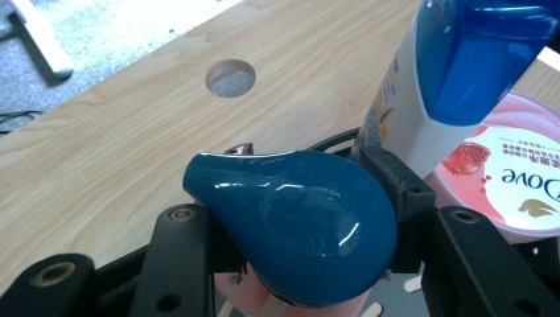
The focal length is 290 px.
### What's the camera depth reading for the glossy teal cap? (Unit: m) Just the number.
0.072

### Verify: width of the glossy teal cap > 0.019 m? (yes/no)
yes

